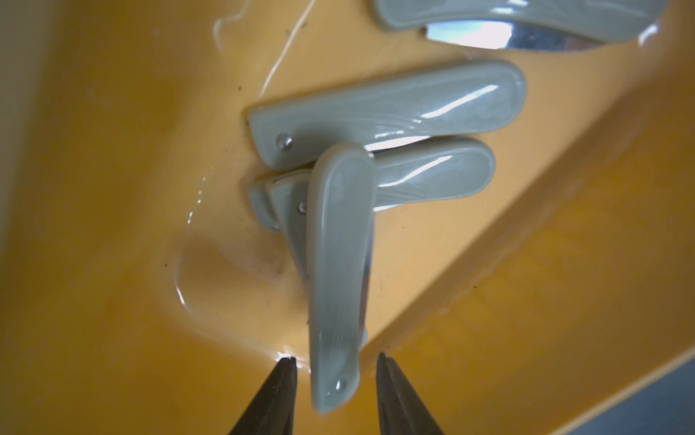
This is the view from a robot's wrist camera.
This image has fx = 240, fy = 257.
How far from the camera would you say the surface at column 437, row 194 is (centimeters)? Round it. Somewhere near 9 cm.
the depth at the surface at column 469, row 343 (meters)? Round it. Around 0.11 m.
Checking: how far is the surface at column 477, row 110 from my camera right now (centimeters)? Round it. That's 8 cm.
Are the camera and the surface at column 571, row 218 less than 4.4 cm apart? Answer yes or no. No.
